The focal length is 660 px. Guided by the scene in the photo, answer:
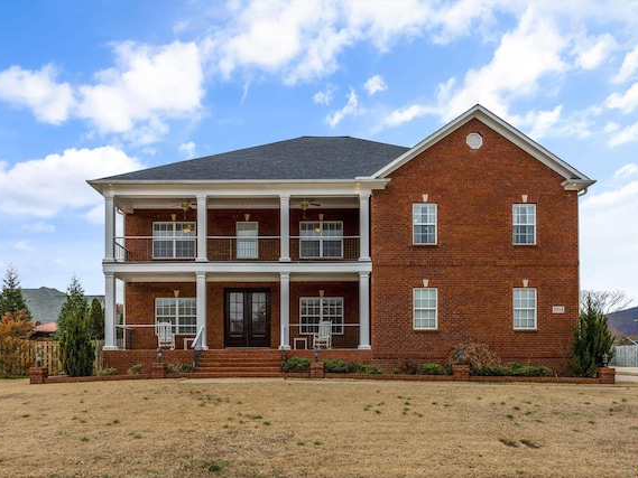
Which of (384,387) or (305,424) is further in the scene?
(384,387)

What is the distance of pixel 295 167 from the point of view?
23.5 metres

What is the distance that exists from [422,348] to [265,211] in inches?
307

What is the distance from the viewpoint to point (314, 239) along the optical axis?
76.1ft

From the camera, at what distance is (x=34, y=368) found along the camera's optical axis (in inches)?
742

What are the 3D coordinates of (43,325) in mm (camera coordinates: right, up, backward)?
(-17533, -5487, -42134)

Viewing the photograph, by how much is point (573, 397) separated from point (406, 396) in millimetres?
4030

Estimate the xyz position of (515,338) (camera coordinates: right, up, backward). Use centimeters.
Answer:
(641, -326, -2148)

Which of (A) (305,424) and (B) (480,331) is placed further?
(B) (480,331)

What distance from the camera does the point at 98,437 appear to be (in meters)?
11.1

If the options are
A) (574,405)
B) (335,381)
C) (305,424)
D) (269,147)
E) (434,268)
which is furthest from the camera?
(269,147)

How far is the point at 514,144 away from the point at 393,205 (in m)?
4.55

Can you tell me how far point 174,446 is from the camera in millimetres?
10534

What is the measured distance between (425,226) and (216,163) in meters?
7.89

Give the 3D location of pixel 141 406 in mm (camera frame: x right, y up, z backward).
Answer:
(-3665, -3479, -13690)

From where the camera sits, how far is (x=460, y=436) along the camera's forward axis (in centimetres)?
1131

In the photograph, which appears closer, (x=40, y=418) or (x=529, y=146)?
(x=40, y=418)

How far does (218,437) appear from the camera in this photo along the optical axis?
1106 cm

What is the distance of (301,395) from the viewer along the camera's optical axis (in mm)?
15045

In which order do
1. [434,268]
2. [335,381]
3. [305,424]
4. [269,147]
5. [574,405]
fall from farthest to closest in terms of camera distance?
[269,147], [434,268], [335,381], [574,405], [305,424]

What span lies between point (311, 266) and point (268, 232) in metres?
3.28

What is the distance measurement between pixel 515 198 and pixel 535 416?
10.4m

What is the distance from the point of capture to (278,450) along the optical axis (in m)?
10.3
